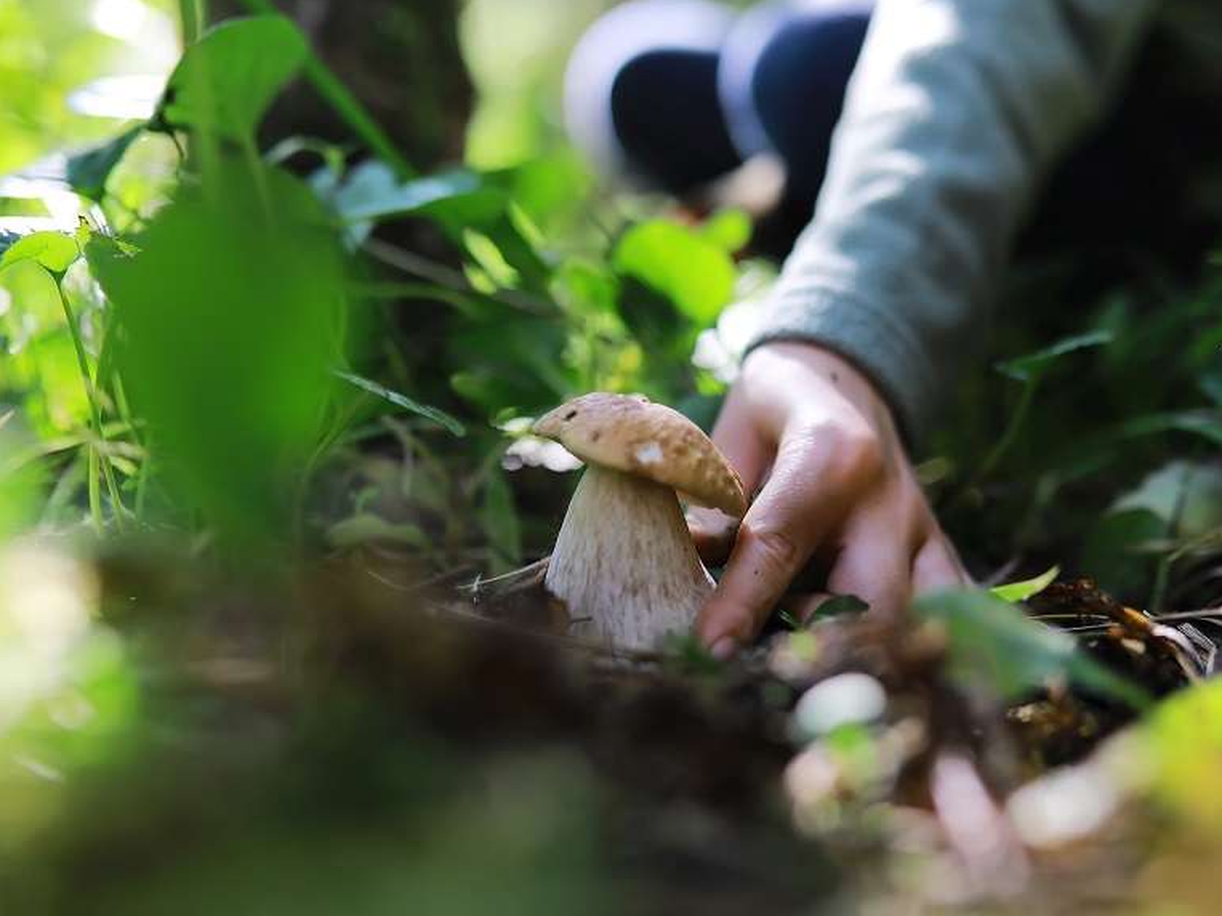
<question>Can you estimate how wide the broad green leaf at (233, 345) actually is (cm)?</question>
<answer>5.3 centimeters.</answer>
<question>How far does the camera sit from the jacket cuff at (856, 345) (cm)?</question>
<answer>76.9 centimeters.</answer>
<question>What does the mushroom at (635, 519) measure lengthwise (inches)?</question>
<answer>3.6 inches.</answer>
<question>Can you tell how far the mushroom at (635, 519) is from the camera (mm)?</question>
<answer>618 millimeters.</answer>
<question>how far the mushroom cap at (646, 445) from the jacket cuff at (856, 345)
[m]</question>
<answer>0.207 meters.</answer>
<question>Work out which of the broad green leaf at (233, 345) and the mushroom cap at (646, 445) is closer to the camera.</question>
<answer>The broad green leaf.</answer>
